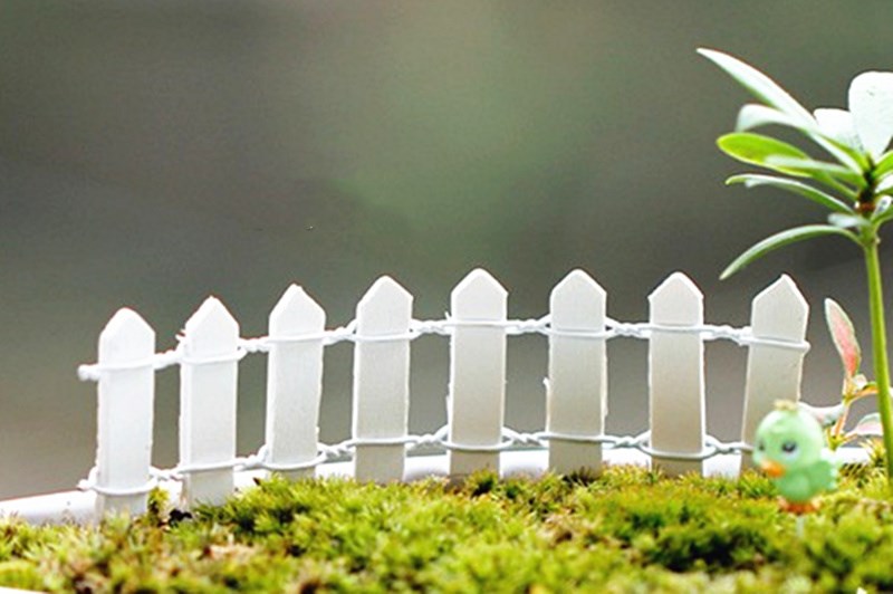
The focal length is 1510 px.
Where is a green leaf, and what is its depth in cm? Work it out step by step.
Location: (783, 242)
Opposite edges: (719, 277), (850, 231)
Size in pixels = √((850 − 719)² + (277 − 231)²) = 139 px
Real size ≈ 2.2 cm
Distance from the camera = focal length × real size / size in pixels = 1510 × 2.2 / 139 = 23.9 cm
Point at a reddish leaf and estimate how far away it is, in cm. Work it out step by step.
Location: (843, 336)
Opposite edges: (831, 299), (855, 373)
Size in pixels = √((855 − 831)² + (373 − 299)²) = 78 px
Real size ≈ 1.4 cm
Distance from the camera = focal length × real size / size in pixels = 1510 × 1.4 / 78 = 27.1 cm
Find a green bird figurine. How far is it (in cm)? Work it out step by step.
Location: (795, 457)
Opposite edges: (777, 402), (813, 510)
Size in pixels = √((813 − 777)² + (510 − 402)²) = 114 px
Real size ≈ 1.7 cm
Distance from the camera = focal length × real size / size in pixels = 1510 × 1.7 / 114 = 22.5 cm
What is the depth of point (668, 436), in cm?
27.3
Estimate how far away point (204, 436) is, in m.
0.258
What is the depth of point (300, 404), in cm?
26.7
